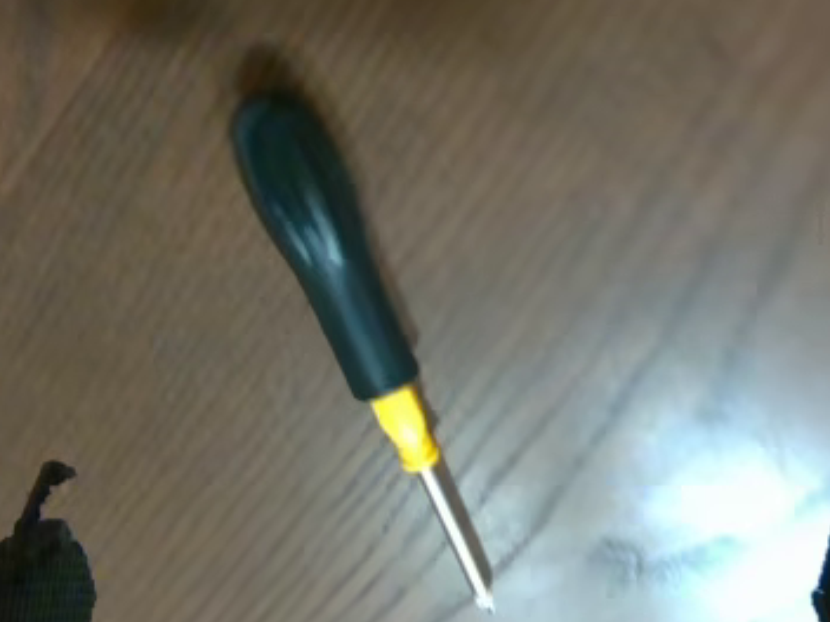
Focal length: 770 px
Operator: What is the depth gap between the gripper fingertips and the black handle @ (291, 161), along the approach direction only? Give it in m.
Robot: 0.099
Operator: Identify whether the black handle @ (291, 161) is left or right of the gripper in the image.
Robot: left
Operator: As seen by the hand camera, should the hand move up or down to line up on the black handle @ (291, 161)?
Robot: up
